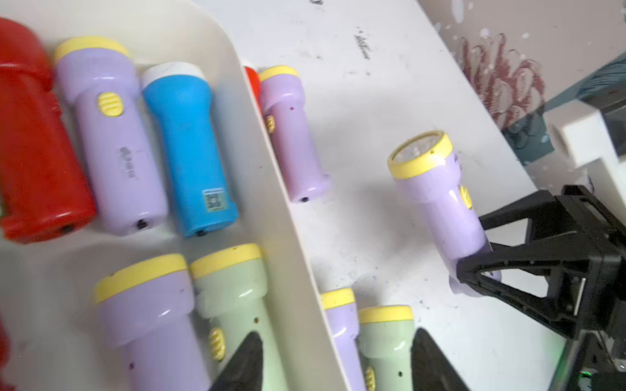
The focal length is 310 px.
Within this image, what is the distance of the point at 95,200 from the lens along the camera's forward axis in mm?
194

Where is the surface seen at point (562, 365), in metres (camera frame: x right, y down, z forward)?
(0.317, 0.201, 0.392)

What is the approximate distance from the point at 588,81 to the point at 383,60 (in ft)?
1.28

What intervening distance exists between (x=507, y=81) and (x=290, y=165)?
1.967 feet

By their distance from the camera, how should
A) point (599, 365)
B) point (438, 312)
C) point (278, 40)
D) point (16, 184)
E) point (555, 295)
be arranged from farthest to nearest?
1. point (599, 365)
2. point (278, 40)
3. point (438, 312)
4. point (555, 295)
5. point (16, 184)

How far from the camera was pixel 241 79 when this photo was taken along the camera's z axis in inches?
8.66

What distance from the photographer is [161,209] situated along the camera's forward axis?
0.20m

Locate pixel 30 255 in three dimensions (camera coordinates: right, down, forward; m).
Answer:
(-0.157, 0.030, 0.190)

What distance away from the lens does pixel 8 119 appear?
178 millimetres

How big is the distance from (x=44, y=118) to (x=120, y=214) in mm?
67

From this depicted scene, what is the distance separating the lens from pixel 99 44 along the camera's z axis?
206 mm

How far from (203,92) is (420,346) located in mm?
216

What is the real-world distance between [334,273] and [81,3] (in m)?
0.26

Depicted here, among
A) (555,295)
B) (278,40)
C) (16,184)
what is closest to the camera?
(16,184)

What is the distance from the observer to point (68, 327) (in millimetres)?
188

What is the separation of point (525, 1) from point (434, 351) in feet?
2.40

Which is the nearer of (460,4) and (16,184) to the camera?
(16,184)

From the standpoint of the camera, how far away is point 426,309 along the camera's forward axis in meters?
0.32

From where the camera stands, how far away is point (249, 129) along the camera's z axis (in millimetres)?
218

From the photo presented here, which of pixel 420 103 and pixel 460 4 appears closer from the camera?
pixel 420 103

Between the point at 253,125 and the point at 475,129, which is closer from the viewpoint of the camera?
the point at 253,125

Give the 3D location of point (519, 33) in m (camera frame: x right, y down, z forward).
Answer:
(0.423, -0.311, 0.580)

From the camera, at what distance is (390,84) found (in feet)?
1.51
